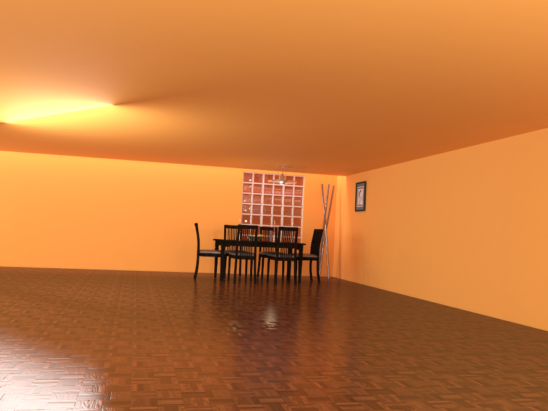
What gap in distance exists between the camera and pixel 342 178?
368 inches

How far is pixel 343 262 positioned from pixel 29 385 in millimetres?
7122

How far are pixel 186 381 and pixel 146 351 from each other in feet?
2.09

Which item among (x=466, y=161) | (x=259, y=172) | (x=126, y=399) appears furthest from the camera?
(x=259, y=172)

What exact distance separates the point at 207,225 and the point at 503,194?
499cm

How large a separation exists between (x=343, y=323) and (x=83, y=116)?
9.97 ft

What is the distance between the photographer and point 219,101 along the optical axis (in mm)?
4280

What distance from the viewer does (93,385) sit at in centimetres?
236

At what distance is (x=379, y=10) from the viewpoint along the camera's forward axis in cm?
245

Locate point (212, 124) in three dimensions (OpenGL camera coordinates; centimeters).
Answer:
(-59, 78, -524)

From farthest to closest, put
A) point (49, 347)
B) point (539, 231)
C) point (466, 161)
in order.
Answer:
point (466, 161) → point (539, 231) → point (49, 347)

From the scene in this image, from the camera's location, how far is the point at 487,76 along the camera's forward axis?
3.38 m

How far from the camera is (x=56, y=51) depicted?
3.21 metres

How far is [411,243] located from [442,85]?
142 inches

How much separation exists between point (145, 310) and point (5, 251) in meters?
4.74

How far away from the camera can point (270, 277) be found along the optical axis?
8652 mm

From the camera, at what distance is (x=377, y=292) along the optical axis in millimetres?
7227

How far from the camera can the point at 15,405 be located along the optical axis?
205cm

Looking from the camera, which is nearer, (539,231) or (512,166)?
(539,231)

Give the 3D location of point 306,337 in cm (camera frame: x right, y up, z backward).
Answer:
(22, -91, -378)

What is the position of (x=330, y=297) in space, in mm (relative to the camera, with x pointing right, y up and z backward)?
(642, -1053, -6286)

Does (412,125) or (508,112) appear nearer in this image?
(508,112)

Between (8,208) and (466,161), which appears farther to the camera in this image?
(8,208)
